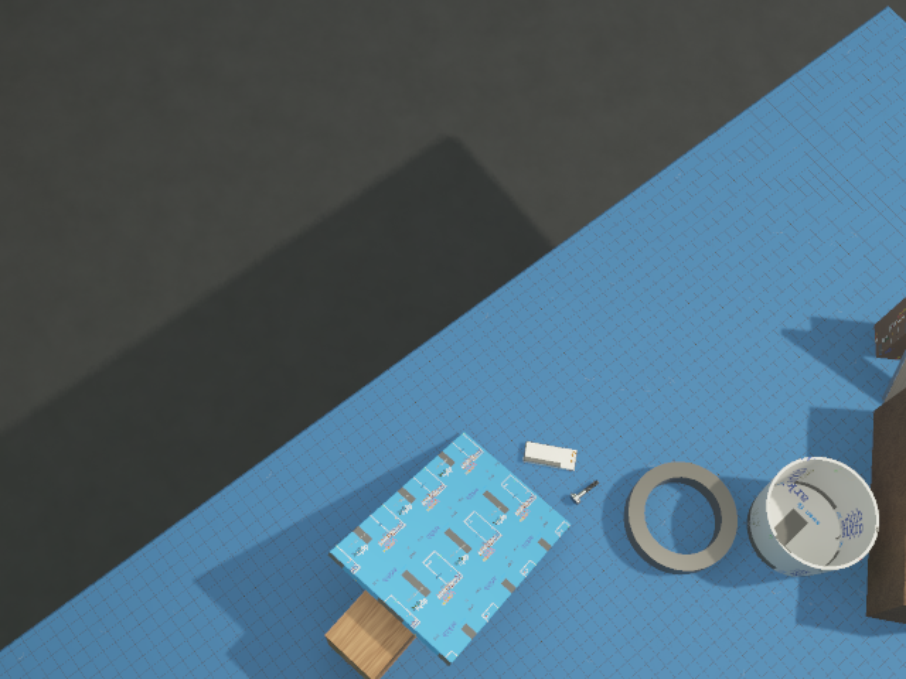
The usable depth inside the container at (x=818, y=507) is 0.07 m.
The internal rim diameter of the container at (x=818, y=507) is 0.10 m.
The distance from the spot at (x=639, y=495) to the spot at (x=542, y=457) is 0.10 m.
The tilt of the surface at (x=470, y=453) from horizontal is 31°.
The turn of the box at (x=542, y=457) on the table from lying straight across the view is 10°.
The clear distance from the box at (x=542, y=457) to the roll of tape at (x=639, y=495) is 0.06 m.
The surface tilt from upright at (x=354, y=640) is 90°.
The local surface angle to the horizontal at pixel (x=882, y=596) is 90°.
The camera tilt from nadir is 21°.
